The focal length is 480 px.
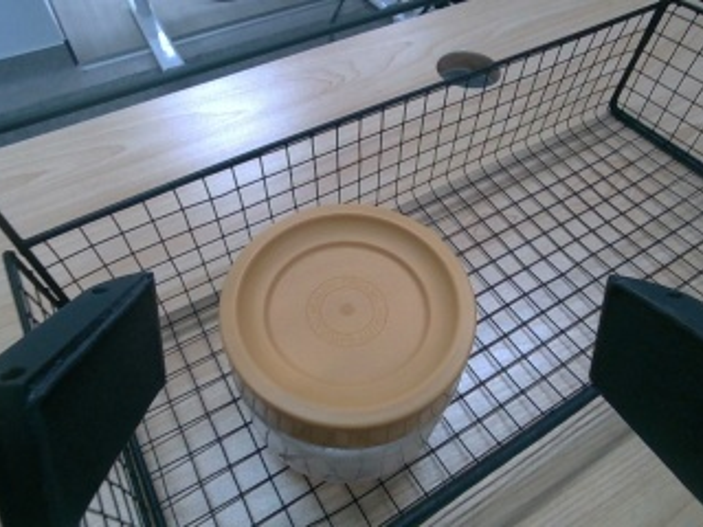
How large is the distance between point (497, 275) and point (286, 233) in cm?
14.0

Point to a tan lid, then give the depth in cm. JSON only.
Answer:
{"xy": [346, 315], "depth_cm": 15.0}

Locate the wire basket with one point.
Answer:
(574, 165)

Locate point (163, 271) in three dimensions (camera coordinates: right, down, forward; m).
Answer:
(-0.102, 0.004, 0.255)

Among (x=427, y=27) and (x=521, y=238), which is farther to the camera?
(x=427, y=27)

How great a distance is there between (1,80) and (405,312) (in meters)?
1.677

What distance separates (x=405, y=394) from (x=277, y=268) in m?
0.058

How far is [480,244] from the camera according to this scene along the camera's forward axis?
0.270 meters

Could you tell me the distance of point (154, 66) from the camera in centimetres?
138.8

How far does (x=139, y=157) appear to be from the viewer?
306 mm

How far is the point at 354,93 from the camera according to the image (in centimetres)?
35.1

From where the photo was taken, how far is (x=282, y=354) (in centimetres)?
14.0

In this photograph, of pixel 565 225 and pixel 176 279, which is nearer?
pixel 176 279

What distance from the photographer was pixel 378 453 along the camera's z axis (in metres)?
0.142

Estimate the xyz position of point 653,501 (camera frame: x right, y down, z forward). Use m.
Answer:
(0.123, 0.097, 0.197)

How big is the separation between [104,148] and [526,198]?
27.2 centimetres

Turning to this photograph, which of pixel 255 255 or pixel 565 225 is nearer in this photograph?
pixel 255 255

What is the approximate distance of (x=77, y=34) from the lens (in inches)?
56.96

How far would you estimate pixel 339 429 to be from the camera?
125 mm
